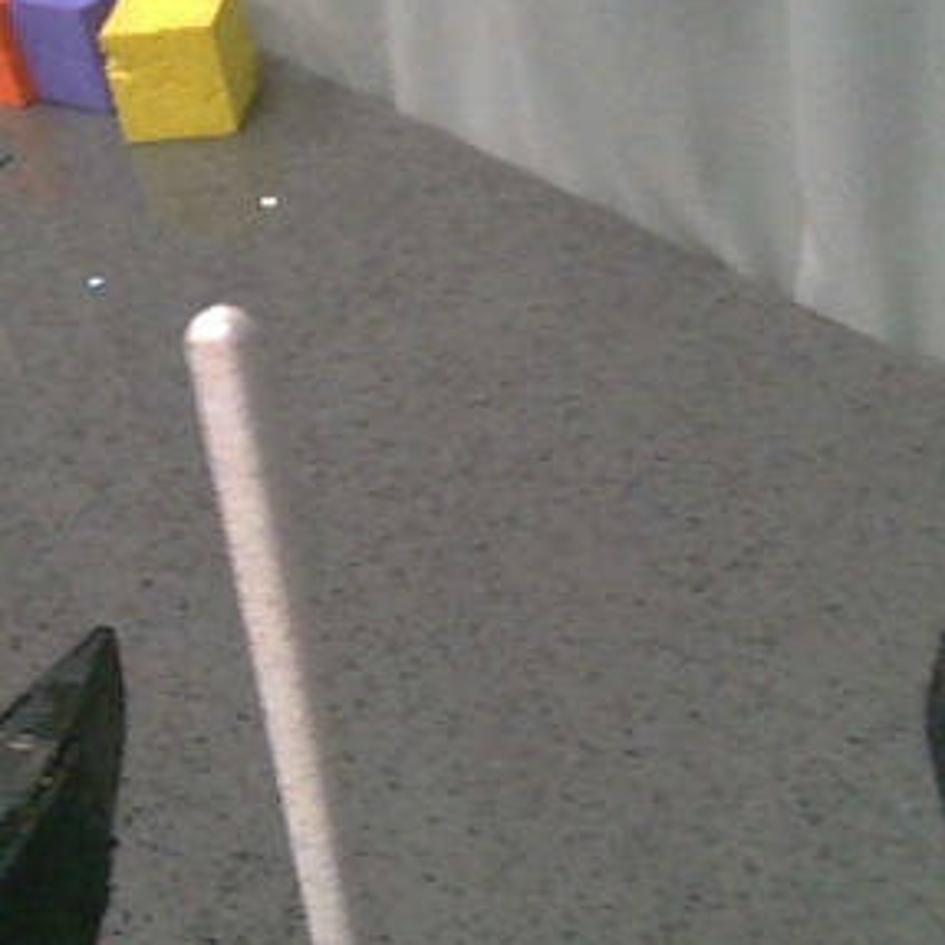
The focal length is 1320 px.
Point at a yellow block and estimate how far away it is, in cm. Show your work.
Location: (179, 57)
Opposite edges: (107, 70), (250, 49)
Size in the image = √((250 − 107)² + (70 − 49)²) = 145 px
Physical size ≈ 7.4 cm
Distance = focal length × physical size / size in the image = 1320 × 7.4 / 145 = 67.4 cm
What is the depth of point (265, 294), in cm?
55.3
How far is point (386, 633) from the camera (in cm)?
38.9
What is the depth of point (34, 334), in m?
0.557
